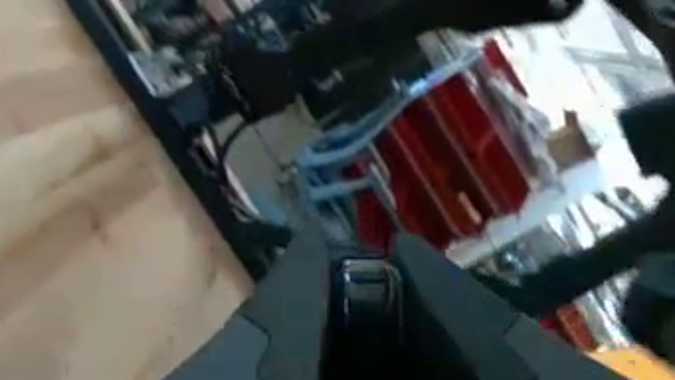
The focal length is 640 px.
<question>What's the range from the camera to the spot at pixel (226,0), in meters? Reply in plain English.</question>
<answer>It's 2.19 metres away.</answer>
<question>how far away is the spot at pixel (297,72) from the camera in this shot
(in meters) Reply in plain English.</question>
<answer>It's 0.63 metres away.</answer>
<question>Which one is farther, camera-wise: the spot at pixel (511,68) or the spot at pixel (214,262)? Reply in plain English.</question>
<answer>The spot at pixel (511,68), I'd say.</answer>
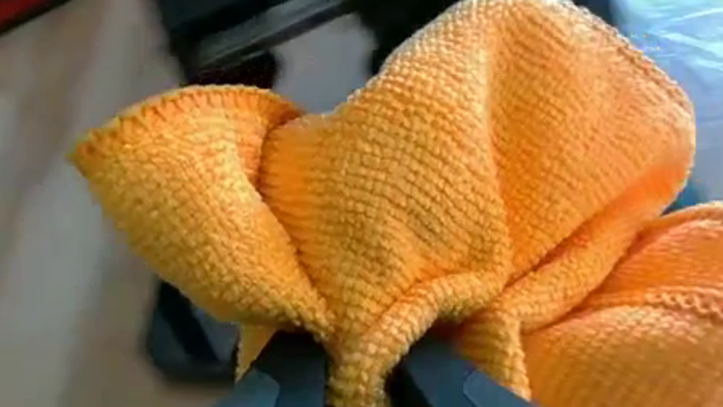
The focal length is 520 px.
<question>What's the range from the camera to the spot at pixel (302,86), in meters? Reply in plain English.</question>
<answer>It's 0.22 metres away.</answer>
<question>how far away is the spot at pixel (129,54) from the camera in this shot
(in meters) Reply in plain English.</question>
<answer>It's 0.24 metres away.</answer>
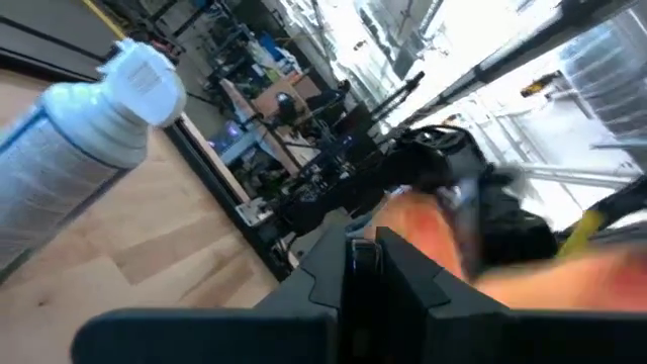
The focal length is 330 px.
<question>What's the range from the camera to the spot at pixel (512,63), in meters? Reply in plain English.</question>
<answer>It's 2.19 metres away.</answer>
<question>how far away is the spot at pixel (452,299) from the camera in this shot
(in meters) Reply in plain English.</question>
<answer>It's 0.06 metres away.</answer>
